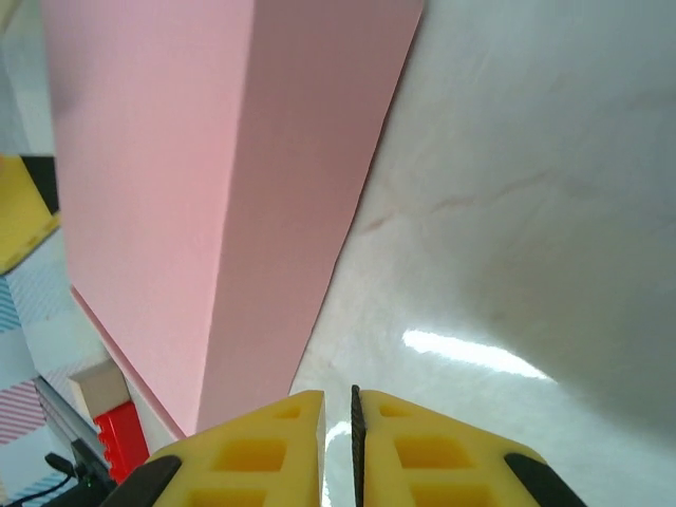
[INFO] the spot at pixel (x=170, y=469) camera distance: 2in.
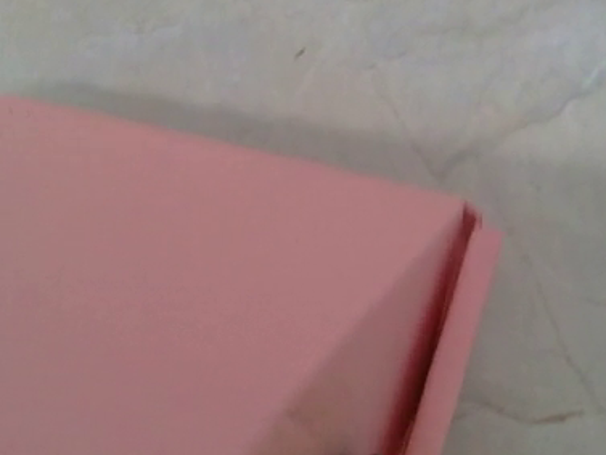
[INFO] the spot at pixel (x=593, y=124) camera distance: 7in.
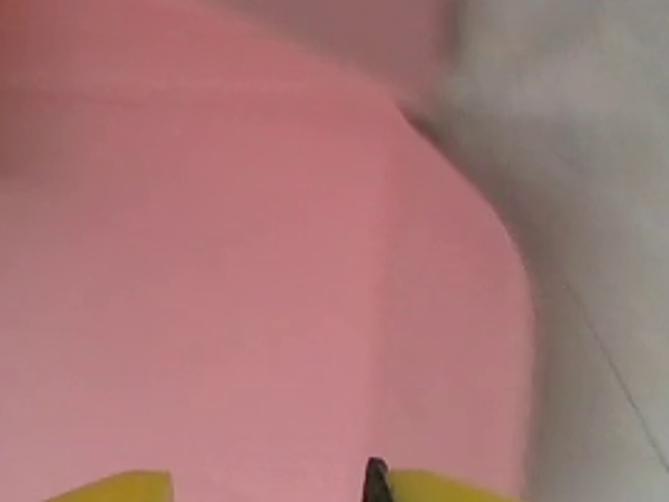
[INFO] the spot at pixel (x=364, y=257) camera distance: 7in.
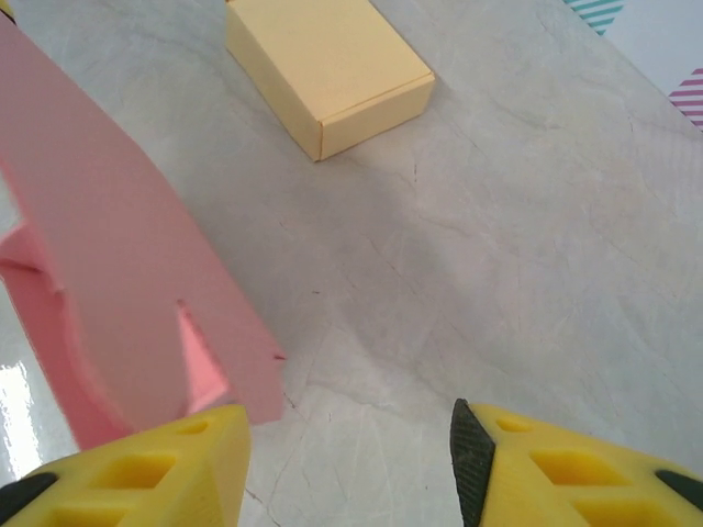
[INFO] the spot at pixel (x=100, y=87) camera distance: 14in.
